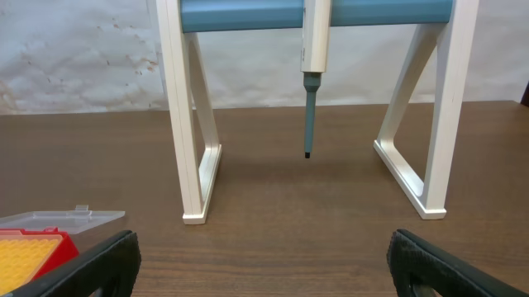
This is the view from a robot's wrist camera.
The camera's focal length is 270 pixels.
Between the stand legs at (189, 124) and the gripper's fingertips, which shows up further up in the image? The stand legs at (189, 124)
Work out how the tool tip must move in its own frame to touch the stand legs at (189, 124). Left: 3.2 in, down: 1.5 in, forward: 7.6 in
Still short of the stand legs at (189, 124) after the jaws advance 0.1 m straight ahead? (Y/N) Y
